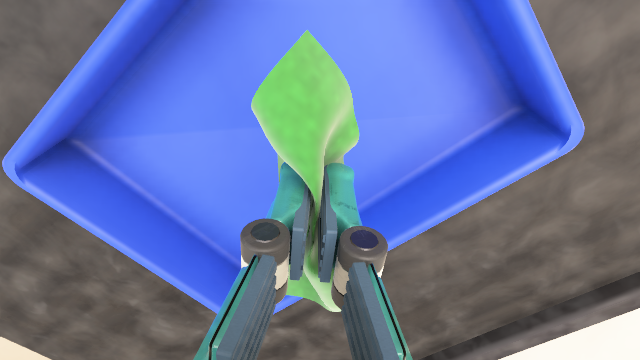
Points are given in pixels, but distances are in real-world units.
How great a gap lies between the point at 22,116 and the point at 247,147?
173 millimetres

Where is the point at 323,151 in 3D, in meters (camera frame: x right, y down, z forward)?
(0.001, -0.010, 0.116)

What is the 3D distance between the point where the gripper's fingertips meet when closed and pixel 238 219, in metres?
0.182

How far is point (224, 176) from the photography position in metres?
0.278

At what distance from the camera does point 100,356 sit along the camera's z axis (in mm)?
435

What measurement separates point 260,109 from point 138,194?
21.9cm

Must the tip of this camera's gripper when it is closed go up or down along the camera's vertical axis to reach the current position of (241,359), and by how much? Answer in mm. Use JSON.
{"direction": "down", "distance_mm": 31}

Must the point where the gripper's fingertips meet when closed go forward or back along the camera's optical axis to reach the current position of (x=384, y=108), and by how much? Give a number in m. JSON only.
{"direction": "forward", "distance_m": 0.108}

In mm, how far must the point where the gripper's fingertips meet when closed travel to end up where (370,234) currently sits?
38

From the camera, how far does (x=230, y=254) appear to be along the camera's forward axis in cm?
32.5

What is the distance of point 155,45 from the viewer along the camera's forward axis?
0.729 feet

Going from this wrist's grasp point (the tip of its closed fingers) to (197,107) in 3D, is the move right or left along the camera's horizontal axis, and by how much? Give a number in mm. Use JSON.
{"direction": "left", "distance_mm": 88}

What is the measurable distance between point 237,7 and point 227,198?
0.150 m

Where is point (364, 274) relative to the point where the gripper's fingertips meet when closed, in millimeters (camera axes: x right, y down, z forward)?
(14, 16, -45)

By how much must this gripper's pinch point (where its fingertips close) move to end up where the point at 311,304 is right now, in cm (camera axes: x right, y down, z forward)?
(-0.7, 12.8, 23.7)

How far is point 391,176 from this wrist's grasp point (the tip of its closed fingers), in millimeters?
153

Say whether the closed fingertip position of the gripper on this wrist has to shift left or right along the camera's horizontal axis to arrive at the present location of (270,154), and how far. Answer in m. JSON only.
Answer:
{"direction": "left", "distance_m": 0.037}

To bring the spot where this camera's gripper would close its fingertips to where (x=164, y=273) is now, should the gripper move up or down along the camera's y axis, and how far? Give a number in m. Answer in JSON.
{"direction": "down", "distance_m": 0.064}

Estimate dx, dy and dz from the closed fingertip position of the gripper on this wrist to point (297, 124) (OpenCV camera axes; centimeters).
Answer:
(-0.5, -2.8, -2.6)

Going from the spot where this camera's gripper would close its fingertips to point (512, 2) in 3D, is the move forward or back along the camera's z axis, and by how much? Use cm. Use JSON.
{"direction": "forward", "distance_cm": 2.3}
